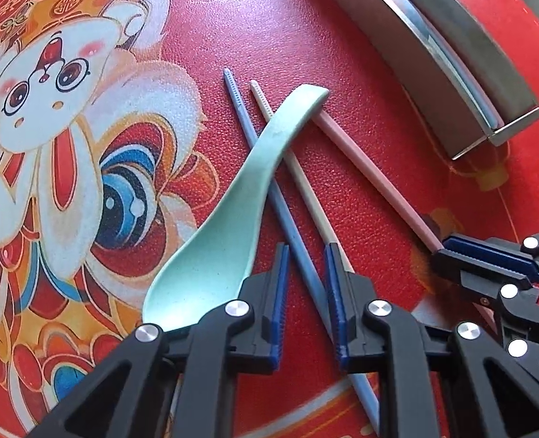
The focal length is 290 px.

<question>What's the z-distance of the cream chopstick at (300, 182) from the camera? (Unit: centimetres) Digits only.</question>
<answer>14.0</answer>
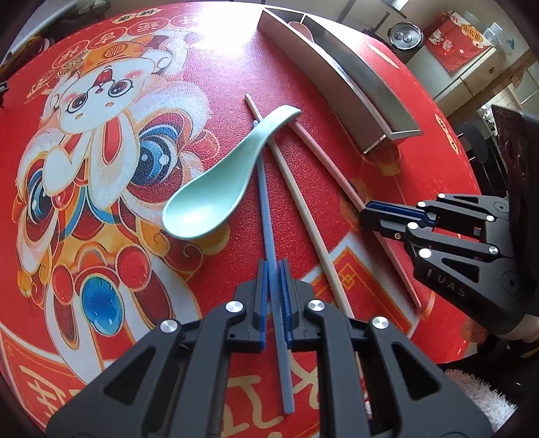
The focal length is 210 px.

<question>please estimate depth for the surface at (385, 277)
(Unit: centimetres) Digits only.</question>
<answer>15.7</answer>
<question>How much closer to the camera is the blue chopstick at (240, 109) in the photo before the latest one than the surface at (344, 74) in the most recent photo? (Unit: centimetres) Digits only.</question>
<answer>8.9</answer>
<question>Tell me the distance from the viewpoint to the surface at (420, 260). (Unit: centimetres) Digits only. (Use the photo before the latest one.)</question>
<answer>13.9</answer>
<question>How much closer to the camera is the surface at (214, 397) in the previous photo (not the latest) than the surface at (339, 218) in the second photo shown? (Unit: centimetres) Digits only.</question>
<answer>10.7</answer>
